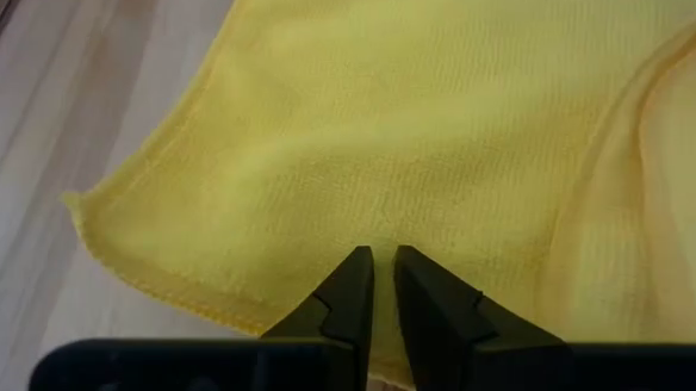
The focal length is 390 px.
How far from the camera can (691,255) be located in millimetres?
92

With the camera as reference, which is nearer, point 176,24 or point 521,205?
point 521,205

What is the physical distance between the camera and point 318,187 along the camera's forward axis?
117mm

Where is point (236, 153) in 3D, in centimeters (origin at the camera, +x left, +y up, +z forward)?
(3.7, 1.4, 12.8)

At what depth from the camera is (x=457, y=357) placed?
0.204ft

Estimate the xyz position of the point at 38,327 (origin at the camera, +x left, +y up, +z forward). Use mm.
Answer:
(91, -39, 114)

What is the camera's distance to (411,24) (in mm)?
136

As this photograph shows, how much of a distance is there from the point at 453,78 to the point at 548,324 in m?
0.079

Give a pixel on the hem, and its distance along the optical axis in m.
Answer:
(150,280), 0.114 m

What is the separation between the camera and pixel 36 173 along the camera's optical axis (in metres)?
0.137

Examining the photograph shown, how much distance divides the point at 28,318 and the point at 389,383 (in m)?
0.108

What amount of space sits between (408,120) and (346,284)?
0.063 meters

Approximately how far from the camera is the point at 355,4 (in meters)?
0.144

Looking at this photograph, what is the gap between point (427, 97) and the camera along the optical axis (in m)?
0.125

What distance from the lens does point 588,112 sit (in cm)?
11.3

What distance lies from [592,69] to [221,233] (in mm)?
124

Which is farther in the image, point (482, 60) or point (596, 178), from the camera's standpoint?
point (482, 60)

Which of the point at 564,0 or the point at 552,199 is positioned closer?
the point at 552,199
